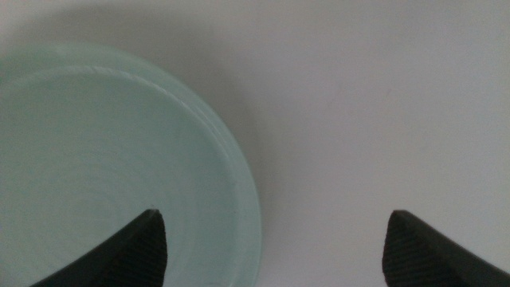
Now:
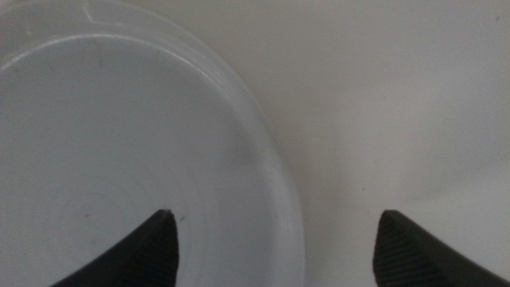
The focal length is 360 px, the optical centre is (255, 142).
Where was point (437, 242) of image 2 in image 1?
on the gripper
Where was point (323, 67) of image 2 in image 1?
out of view
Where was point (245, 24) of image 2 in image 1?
out of view
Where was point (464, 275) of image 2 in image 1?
on the gripper
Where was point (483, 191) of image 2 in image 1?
out of view
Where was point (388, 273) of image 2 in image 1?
on the gripper
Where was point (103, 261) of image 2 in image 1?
on the gripper
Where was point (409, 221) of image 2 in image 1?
on the gripper
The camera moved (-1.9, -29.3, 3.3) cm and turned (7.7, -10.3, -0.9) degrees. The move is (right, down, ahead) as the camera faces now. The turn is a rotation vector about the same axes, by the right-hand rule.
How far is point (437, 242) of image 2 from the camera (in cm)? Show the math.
Match in image 1: it moves with the camera, so can't triangulate
Depth: about 9.3 cm
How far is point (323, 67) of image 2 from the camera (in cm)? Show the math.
Match in image 1: out of view, so can't triangulate
Depth: about 15.4 cm
